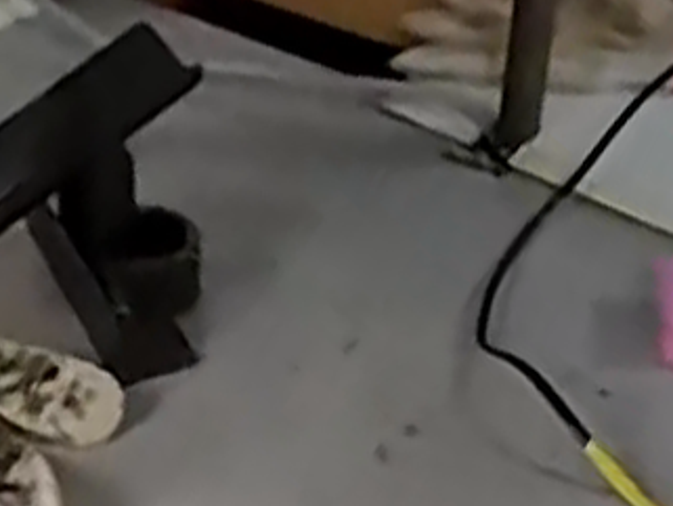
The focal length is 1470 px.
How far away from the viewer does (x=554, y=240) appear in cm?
76.0

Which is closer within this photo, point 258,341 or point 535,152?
point 258,341

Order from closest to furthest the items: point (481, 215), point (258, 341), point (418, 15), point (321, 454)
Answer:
point (321, 454) < point (258, 341) < point (481, 215) < point (418, 15)

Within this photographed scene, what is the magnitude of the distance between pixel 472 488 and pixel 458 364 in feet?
0.255

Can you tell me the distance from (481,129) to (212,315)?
0.786ft

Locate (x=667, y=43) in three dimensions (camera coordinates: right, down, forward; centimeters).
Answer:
(21.0, -13.3, 92.4)

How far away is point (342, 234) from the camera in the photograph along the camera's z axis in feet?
2.613

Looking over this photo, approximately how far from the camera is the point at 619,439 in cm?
62.4

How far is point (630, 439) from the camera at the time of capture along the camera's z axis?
62.2cm

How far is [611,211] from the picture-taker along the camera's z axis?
0.779 meters

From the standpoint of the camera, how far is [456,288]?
707 mm

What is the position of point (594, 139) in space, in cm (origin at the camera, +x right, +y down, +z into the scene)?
(14.3, -6.3, 80.9)

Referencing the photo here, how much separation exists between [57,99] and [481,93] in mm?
312

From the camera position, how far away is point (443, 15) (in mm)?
936

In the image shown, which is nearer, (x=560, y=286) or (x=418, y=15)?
(x=560, y=286)

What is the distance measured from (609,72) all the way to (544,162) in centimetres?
7.3

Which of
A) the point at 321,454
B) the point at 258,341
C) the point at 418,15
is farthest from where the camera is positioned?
the point at 418,15

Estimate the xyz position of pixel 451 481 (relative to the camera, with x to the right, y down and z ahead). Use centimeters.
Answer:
(4.7, 9.4, 60.0)

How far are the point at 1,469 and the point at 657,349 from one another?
0.976 feet

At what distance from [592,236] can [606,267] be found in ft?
0.110

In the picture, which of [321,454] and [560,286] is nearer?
[321,454]

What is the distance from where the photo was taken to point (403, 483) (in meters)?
0.606

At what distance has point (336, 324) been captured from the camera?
0.699 meters
